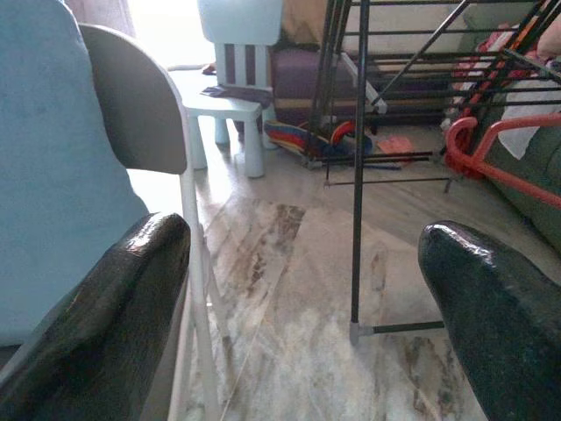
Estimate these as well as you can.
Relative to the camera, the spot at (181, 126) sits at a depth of 43.8 centimeters.
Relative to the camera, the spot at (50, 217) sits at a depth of 39.2 centimeters.
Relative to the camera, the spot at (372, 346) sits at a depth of 85.4 centimeters.
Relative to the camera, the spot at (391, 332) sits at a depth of 88.0 centimeters.
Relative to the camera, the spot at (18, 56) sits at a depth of 35.2 centimeters.
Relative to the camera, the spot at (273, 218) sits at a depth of 120.8 centimeters.
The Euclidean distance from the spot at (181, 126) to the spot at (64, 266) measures 21.2 centimeters.
